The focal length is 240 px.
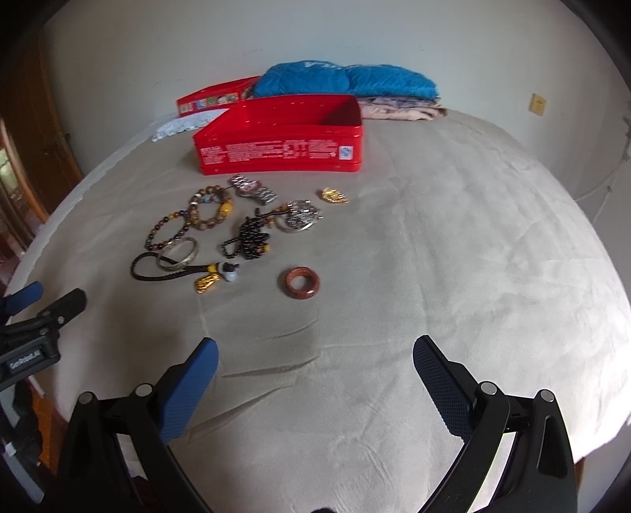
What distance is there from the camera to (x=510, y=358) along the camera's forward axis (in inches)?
5.83

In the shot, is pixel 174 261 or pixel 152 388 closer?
pixel 152 388

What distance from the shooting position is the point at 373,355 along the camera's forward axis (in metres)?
0.164

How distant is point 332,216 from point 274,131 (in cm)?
14.3

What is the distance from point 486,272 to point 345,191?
0.188 metres

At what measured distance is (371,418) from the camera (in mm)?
135

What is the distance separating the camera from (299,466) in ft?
0.381

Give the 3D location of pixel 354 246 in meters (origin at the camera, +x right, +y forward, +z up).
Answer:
(0.037, 0.229, 0.022)

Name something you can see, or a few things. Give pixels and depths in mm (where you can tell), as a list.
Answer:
- silver bangle (178, 255)
- open red tin box (278, 148): 297 mm
- brown ring (302, 281)
- gold charm (205, 282): 204 mm
- watch (252, 188): 286 mm

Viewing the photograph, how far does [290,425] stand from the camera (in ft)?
0.442

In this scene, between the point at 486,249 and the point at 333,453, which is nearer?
the point at 333,453

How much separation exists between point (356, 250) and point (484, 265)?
141mm

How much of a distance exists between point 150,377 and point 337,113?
0.542 meters

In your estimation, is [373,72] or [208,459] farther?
[373,72]

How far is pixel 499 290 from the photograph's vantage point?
7.48 inches

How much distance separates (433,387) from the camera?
83mm

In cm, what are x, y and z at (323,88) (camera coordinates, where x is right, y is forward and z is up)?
(2.0, 47.0, 43.6)

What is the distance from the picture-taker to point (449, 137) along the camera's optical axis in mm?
435
